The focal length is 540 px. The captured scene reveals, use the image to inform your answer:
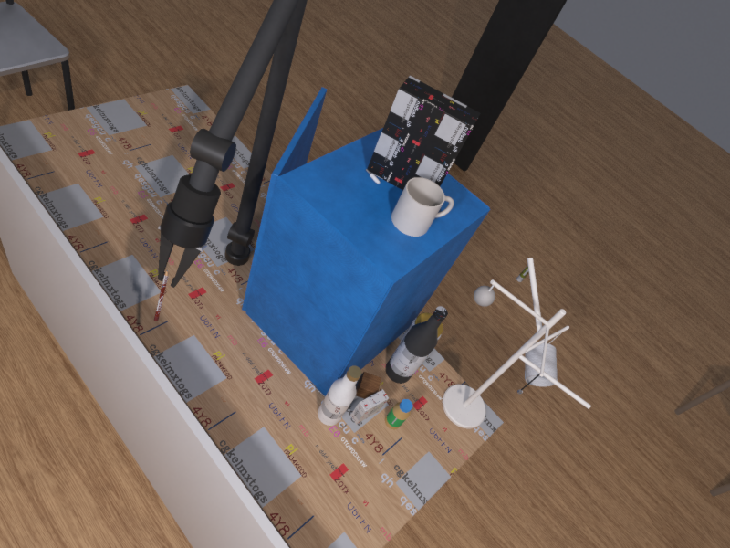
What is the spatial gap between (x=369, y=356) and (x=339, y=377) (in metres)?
0.136

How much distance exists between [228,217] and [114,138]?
0.456 m

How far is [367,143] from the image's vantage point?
48.22 inches

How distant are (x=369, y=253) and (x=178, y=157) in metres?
0.983

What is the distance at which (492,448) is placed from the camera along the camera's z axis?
7.246 feet

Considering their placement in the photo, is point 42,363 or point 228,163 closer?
point 228,163

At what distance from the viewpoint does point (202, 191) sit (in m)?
0.917

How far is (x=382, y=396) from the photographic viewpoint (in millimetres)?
1329

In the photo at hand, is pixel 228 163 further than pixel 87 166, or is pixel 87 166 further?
pixel 87 166

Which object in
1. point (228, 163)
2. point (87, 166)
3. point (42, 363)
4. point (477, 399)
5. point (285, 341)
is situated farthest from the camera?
point (42, 363)

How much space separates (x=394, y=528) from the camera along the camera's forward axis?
1.228m

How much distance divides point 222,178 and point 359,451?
95.4cm

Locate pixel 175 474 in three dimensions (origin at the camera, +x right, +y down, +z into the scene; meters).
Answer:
(-0.495, 0.524, 1.407)

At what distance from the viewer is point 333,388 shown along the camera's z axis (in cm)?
123.0

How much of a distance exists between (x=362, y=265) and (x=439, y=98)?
351 millimetres

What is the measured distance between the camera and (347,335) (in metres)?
1.176

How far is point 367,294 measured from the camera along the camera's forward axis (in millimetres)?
1060

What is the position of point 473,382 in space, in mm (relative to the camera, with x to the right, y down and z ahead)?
(478, 478, 2380)

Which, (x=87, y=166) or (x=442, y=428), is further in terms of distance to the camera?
(x=87, y=166)

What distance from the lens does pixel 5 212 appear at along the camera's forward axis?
5.272ft

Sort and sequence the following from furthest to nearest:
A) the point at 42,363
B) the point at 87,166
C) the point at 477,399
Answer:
the point at 42,363, the point at 87,166, the point at 477,399

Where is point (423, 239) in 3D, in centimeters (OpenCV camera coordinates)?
(11.9, -6.9, 109.0)

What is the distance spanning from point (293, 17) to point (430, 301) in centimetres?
171.9
